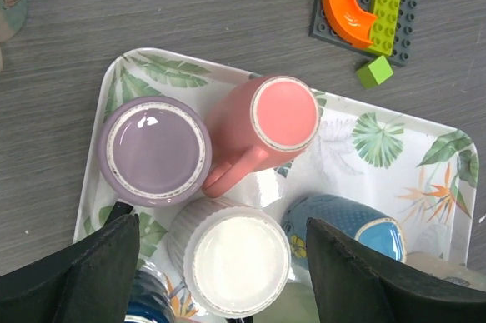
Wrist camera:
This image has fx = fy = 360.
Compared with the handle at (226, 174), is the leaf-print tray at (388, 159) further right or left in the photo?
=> right
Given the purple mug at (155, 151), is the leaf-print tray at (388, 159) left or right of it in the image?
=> right
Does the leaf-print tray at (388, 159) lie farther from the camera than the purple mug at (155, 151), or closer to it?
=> farther
